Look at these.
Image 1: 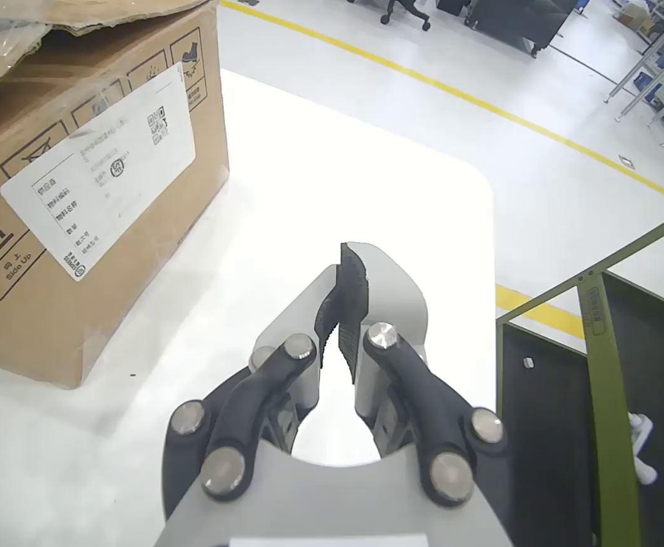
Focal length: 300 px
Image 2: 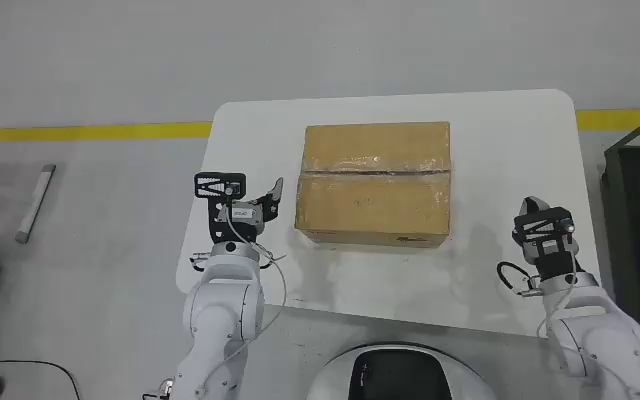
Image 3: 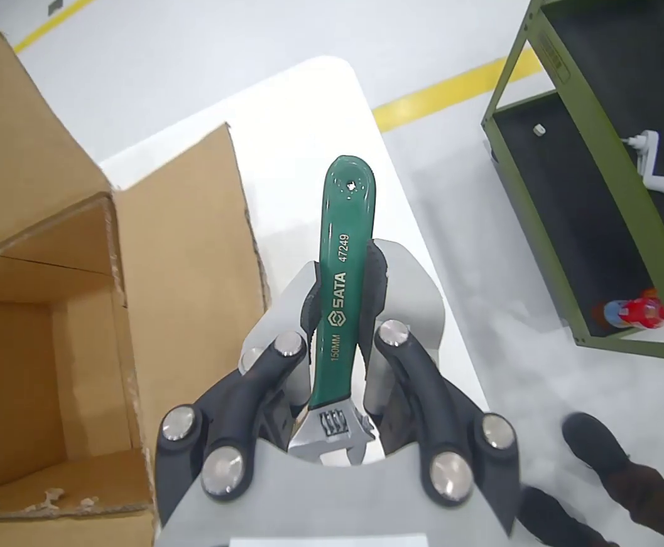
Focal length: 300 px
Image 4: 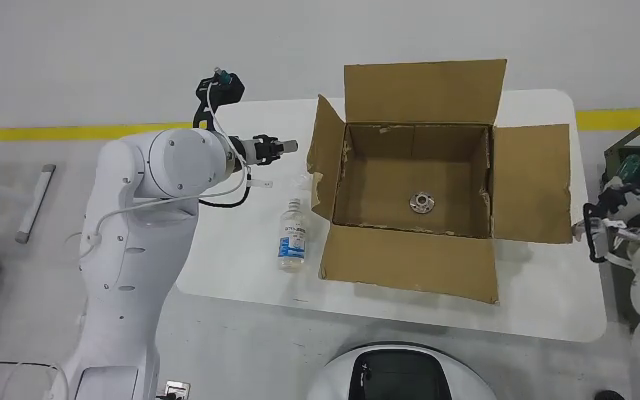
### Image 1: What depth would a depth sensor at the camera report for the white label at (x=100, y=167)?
I'd say 17.2 cm.

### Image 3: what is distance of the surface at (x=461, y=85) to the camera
I'd say 97.8 cm.

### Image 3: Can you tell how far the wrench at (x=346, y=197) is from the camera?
About 12.4 cm.

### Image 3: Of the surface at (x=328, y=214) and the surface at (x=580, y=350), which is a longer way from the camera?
The more distant is the surface at (x=580, y=350).

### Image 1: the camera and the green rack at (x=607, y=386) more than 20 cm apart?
Yes.

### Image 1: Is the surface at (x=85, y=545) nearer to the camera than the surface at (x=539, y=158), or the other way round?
The surface at (x=85, y=545) is closest.

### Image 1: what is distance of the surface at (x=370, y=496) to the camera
5.6 cm or so.

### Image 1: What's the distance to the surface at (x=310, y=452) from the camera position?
The depth is 22.1 cm.

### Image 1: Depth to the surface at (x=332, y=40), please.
It's 182.4 cm away.

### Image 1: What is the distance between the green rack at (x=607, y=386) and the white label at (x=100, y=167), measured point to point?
I'd say 74.0 cm.

